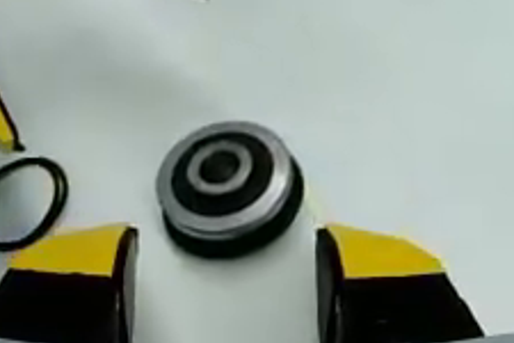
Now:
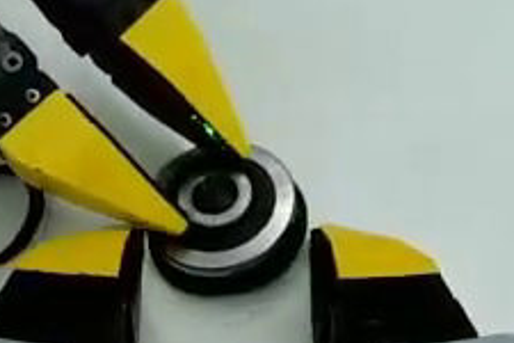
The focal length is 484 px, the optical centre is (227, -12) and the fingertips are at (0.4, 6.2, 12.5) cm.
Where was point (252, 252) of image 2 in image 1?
[254, 215]
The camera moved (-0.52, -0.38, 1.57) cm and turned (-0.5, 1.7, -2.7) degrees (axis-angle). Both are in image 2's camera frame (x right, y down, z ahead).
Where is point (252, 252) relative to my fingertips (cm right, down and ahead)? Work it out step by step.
In image 1: (254, 215)
Lens distortion: too large to triangulate
Depth by eye ≈ 10.4 cm
Right of the camera ≈ 0.6 cm
Down from the camera ≈ 6.4 cm
From the fingertips = (right, down, depth) - fingertips = (0.6, 6.4, 10.4) - (0.4, 6.2, 12.5) = (0.2, 0.2, -2.1) cm
If I closed now, would that point be between the fingertips? yes
